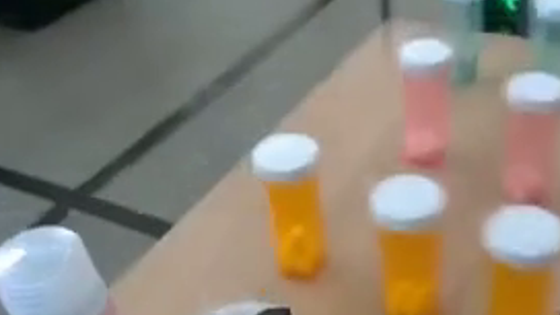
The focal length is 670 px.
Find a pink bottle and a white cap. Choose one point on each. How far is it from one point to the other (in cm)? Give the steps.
Pink bottle: at (534, 89), depth ≈ 30.4 cm
White cap: at (526, 233), depth ≈ 22.9 cm
Difference in the image plane ≈ 6.8 cm
Depth difference = 30.4 - 22.9 = 7.5 cm
Total distance = sqrt(difference in the image plane^2 + depth difference^2) = sqrt(6.8^2 + 7.5^2) = 10.1 cm
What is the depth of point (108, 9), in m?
3.17
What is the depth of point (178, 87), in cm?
251.8
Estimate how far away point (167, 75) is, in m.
2.61
